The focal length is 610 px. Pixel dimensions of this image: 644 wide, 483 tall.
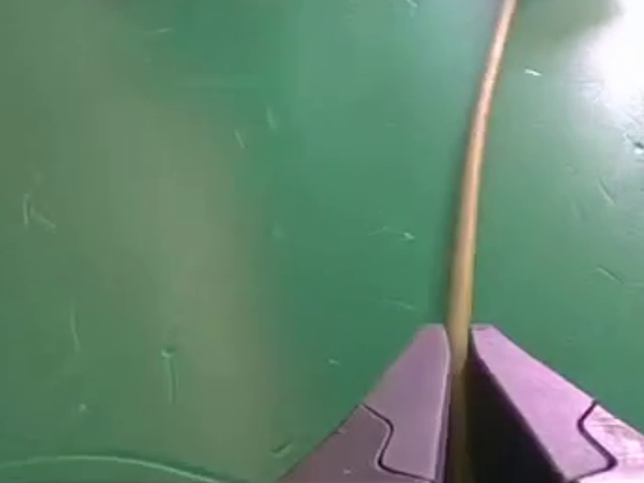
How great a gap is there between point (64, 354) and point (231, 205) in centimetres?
4.1

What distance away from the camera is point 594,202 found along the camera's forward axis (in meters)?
0.12

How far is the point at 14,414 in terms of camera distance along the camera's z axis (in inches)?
4.17

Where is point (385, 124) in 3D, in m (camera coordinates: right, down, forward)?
(0.015, -0.027, 0.141)

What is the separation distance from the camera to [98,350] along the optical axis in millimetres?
112

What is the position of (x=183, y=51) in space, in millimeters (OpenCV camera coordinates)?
(-35, -48, 163)

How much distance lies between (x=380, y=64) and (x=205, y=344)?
0.09 m

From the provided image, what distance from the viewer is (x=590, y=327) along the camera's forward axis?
103 millimetres

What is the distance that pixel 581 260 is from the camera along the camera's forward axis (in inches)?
4.41

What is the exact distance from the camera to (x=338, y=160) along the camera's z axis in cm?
13.5

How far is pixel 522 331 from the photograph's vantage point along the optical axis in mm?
104

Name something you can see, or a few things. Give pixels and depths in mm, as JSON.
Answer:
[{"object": "thin stem", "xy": [470, 205], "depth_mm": 123}]

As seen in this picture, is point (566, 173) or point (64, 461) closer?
point (64, 461)

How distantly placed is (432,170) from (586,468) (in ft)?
0.27

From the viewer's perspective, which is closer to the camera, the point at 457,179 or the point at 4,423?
the point at 4,423

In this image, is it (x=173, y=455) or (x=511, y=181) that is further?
(x=511, y=181)

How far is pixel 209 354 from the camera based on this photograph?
0.356ft

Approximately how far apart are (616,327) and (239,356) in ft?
0.22
